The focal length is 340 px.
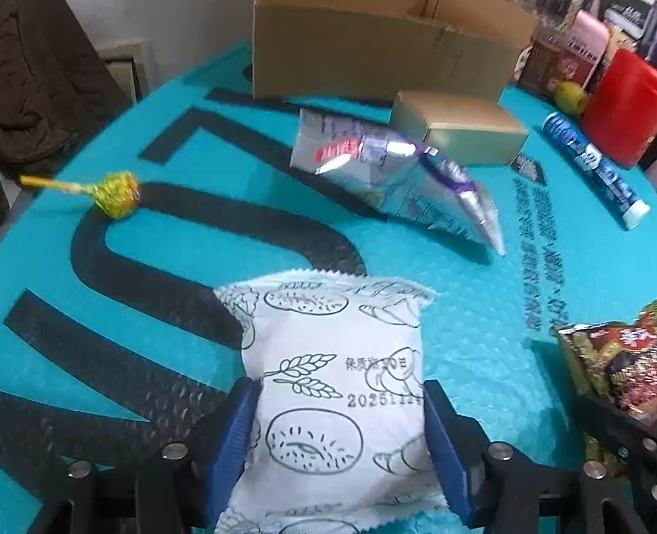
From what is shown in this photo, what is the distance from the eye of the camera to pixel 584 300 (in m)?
0.18

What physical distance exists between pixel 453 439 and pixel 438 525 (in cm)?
6.6

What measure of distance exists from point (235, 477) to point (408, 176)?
0.481ft

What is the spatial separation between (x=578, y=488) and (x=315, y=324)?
9.1 centimetres

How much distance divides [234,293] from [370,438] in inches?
2.85

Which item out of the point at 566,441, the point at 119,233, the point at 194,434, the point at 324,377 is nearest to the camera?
the point at 194,434

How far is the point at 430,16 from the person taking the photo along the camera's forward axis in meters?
0.36

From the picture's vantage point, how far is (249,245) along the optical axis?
0.17 metres

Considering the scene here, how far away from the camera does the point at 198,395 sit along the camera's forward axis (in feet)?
0.41

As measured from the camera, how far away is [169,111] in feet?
0.76

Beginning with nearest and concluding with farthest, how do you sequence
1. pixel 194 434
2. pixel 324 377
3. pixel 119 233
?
pixel 194 434
pixel 324 377
pixel 119 233

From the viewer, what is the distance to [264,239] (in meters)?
0.17

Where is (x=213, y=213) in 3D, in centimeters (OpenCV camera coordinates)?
(-6.3, -3.0, 17.8)

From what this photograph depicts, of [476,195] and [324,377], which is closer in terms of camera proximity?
[324,377]

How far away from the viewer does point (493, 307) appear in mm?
164

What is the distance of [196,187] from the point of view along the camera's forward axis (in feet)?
0.62

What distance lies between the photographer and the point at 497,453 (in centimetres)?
6.6

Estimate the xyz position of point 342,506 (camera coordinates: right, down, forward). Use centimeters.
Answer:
(0.4, 7.1, 8.3)

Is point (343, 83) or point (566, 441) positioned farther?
point (343, 83)

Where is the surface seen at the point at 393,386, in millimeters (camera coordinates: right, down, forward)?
(20, 36, 97)

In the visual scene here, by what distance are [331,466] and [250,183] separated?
159 millimetres

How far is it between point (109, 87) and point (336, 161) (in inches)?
30.08

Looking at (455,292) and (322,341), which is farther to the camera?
(455,292)
